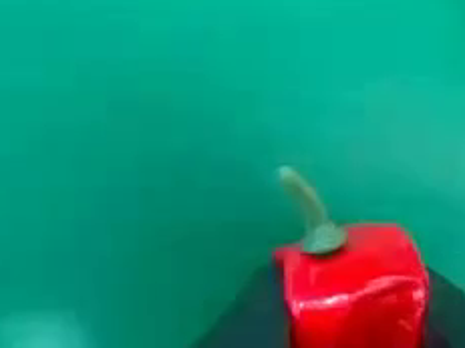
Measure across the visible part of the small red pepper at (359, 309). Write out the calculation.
Physical size ≈ 1.9 cm
Endpoints: (288, 317), (426, 303)
Size in the image = √((426 − 288)² + (317 − 303)²) = 139 px
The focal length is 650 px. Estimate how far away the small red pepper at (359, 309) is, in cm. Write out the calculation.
Depth = focal length × physical size / size in the image = 650 × 1.9 / 139 = 8.9 cm
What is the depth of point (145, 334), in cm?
12.3
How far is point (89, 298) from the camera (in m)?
0.121
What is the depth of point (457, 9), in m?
0.128
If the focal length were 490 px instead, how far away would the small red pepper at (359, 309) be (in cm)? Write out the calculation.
Depth = focal length × physical size / size in the image = 490 × 1.9 / 139 = 6.7 cm
